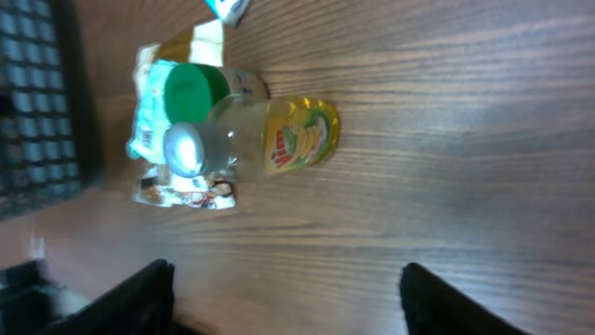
Q: On which side should I place a label so it stays clear of the green-lidded jar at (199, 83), left or right?
[a] right [b] left
A: a
Q: Relative to the gripper in the camera image, which side does the green-lidded jar occupy, left or right?
[a] right [b] left
A: b
